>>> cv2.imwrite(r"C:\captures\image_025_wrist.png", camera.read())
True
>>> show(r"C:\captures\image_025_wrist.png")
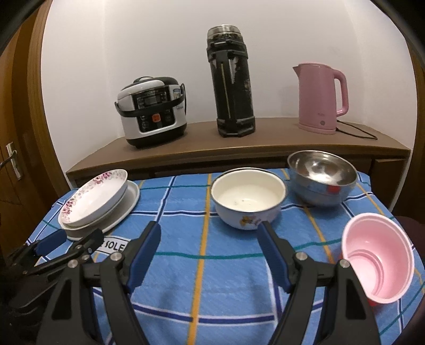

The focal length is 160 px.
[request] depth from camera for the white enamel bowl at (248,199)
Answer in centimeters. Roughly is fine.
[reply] It's roughly 26cm from the lens.
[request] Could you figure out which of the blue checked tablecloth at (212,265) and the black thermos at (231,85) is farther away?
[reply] The black thermos, by depth.
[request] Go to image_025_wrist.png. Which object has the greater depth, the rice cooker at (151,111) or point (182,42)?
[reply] Point (182,42) lies farther out.
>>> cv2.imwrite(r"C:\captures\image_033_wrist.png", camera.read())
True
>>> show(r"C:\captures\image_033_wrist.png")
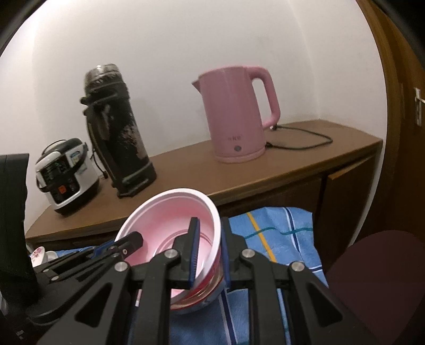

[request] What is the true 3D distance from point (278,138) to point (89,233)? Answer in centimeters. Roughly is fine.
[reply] Roughly 59cm in a straight line.
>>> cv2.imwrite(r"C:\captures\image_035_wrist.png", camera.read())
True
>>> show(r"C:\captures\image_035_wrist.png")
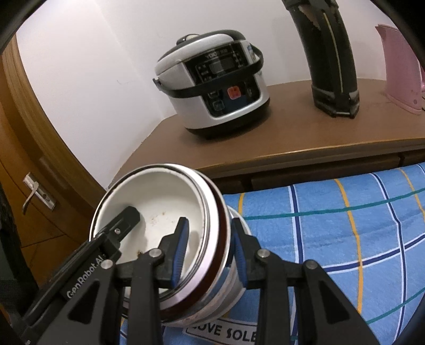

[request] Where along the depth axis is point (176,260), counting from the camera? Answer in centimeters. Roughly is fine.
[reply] The camera is 8cm from point (176,260).
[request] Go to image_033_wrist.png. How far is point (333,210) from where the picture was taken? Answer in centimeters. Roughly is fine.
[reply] Point (333,210) sits about 35cm away.
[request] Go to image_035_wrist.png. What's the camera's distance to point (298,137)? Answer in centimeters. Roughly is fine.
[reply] I'd estimate 23cm.
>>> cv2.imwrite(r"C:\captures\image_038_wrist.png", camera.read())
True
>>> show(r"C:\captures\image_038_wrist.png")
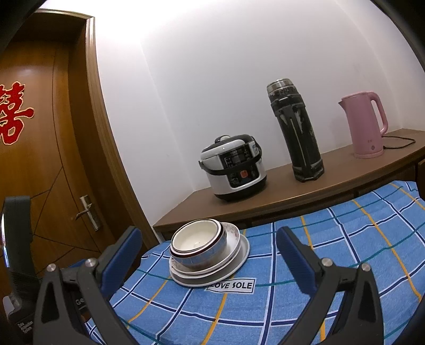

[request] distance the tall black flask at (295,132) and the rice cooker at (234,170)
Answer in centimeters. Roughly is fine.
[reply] I get 22cm.
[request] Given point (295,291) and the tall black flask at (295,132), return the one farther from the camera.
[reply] The tall black flask at (295,132), it's more distant.
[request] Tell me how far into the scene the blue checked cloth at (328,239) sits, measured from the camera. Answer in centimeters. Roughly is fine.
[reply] 25cm from the camera.
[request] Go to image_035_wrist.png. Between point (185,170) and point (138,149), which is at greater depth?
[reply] Point (138,149) lies farther out.
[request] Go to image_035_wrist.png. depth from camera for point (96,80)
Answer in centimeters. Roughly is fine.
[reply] I'd estimate 36cm.
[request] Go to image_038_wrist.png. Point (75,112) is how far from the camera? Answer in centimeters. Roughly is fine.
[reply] Approximately 51cm.
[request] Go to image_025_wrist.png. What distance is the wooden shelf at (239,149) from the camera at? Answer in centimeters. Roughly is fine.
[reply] The wooden shelf at (239,149) sits about 35cm away.
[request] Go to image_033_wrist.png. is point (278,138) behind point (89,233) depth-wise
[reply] Yes.
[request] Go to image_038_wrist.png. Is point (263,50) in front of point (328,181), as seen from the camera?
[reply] No.
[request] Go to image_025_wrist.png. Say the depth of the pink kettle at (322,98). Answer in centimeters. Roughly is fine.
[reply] Depth: 36cm.
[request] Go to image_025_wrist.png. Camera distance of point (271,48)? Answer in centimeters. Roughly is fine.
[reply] Point (271,48) sits about 50cm away.
